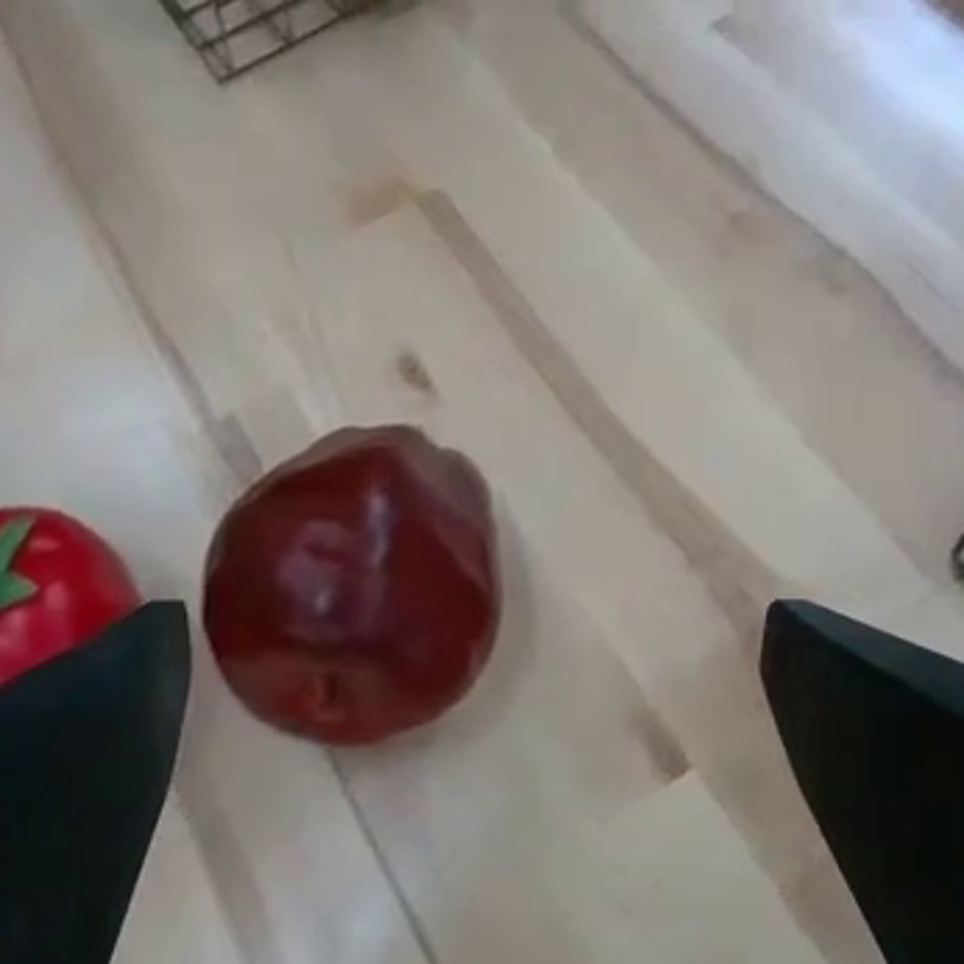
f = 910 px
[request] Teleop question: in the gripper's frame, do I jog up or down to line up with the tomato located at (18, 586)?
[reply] down
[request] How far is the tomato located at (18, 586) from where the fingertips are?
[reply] 15.9 cm
